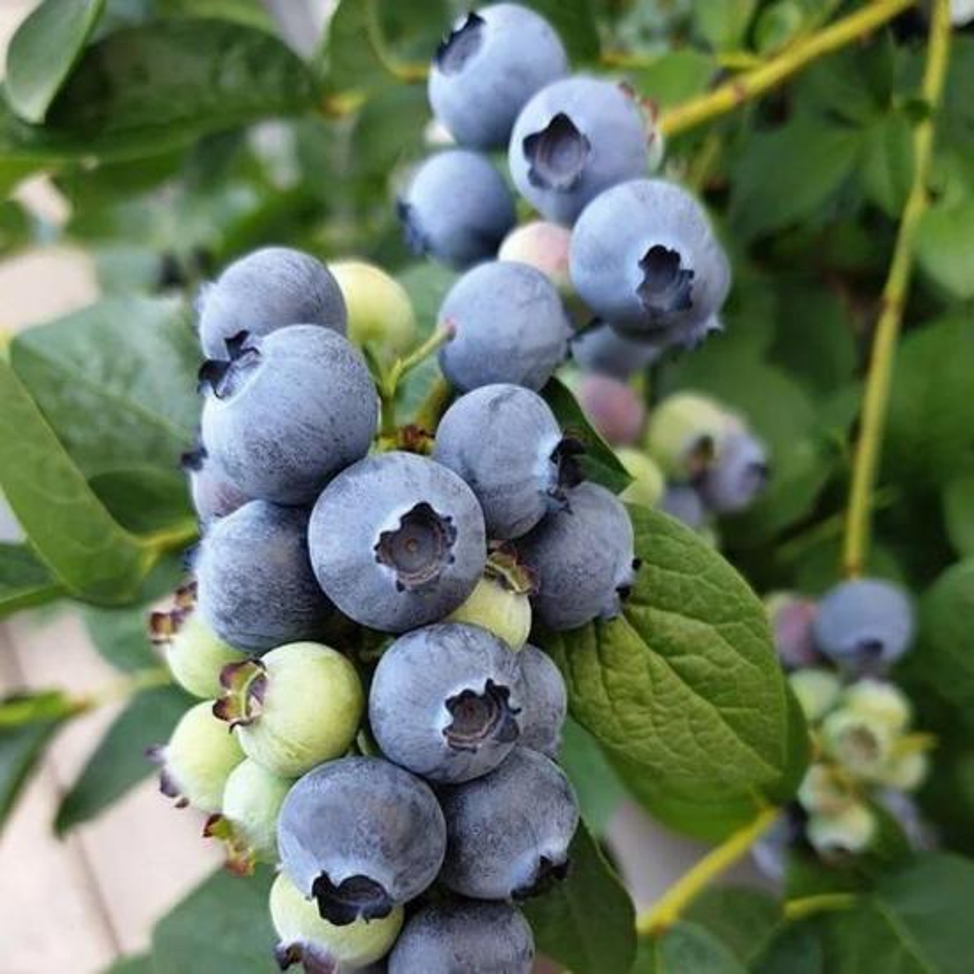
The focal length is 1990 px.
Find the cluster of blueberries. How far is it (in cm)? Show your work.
Location: (847, 719)
Edges: (847, 854), (850, 581)
Size in the image = √((850 - 847)² + (854 - 581)²) = 273 px
Physical size ≈ 3.6 cm
Depth = focal length · physical size / size in the image = 1990 · 3.6 / 273 = 26.2 cm
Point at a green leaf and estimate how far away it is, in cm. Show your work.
Location: (684, 670)
Edges: (631, 510), (730, 794)
Size in the image = √((730 - 631)² + (794 - 510)²) = 301 px
Physical size ≈ 3.2 cm
Depth = focal length · physical size / size in the image = 1990 · 3.2 / 301 = 21.2 cm
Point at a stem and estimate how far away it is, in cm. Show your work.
Location: (703, 875)
Edges: (640, 934), (778, 808)
Size in the image = √((778 - 640)² + (934 - 808)²) = 187 px
Physical size ≈ 2.4 cm
Depth = focal length · physical size / size in the image = 1990 · 2.4 / 187 = 25.5 cm
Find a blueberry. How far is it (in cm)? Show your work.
Location: (397, 541)
Edges: (358, 463), (438, 618)
Size in the image = √((438 - 358)² + (618 - 463)²) = 174 px
Physical size ≈ 1.6 cm
Depth = focal length · physical size / size in the image = 1990 · 1.6 / 174 = 18.3 cm
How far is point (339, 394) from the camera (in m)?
0.181
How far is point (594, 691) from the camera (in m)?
0.209
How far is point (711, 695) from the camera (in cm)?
21.4
